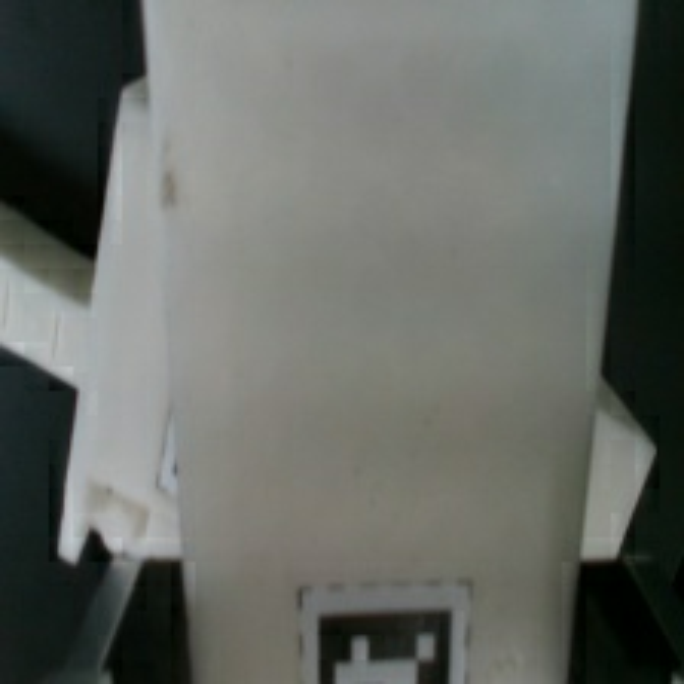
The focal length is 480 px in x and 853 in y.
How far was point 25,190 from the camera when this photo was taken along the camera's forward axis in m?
0.217

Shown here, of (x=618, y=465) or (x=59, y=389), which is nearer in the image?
(x=618, y=465)

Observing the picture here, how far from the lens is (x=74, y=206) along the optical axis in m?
0.220

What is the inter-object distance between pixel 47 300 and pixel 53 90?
54 millimetres

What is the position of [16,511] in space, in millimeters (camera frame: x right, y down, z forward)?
(-167, 50, 244)

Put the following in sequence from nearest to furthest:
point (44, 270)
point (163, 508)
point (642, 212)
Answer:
point (163, 508)
point (44, 270)
point (642, 212)

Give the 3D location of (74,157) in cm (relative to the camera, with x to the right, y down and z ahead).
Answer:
(-12.2, -4.5, 21.6)

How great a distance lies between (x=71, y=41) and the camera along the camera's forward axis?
0.680ft

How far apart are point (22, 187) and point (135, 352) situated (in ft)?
0.528

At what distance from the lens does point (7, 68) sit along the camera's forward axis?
0.207 meters

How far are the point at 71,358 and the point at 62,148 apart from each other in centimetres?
5.5

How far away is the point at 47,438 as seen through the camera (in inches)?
9.35

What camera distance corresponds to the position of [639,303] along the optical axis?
249 mm

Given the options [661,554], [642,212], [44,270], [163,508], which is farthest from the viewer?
[661,554]

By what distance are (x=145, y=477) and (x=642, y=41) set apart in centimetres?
23.6

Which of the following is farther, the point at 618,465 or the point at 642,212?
the point at 642,212

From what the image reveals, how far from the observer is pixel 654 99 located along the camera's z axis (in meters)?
0.229

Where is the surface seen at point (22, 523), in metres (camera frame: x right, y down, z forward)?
(-0.165, 0.053, 0.245)

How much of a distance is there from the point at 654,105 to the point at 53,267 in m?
0.277

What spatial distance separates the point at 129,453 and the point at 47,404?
0.546ft

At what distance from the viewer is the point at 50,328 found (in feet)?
0.655

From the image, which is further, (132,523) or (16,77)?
(16,77)

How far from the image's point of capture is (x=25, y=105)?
211 mm
